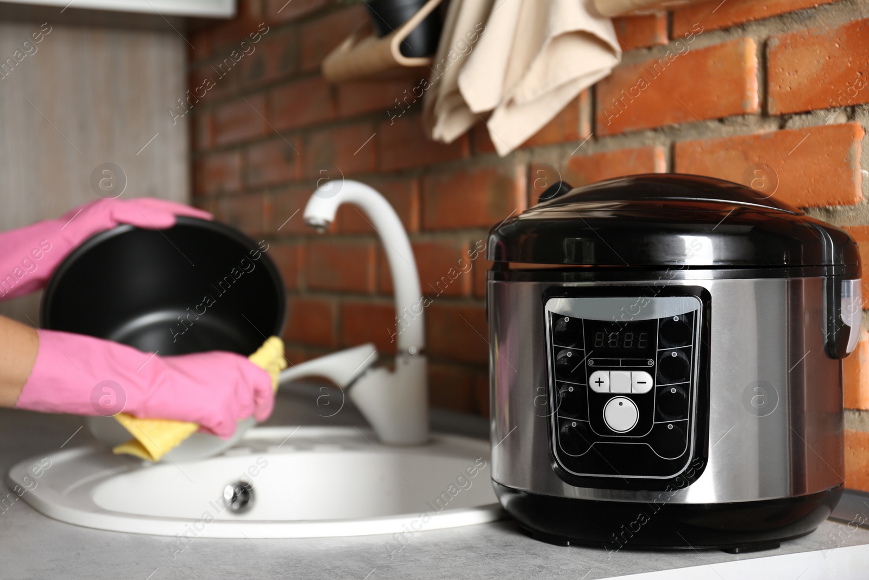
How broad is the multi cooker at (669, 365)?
The multi cooker at (669, 365): about 26.4 cm.
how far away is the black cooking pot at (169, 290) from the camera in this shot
Somewhere near 143.0 cm.
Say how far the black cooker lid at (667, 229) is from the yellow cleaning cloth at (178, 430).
52.0 cm
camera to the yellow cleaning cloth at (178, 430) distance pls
Approximately 120.3 cm.
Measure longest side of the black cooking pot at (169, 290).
My estimate is 25.4 cm.
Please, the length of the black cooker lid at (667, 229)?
Best guess, 25.7 cm.
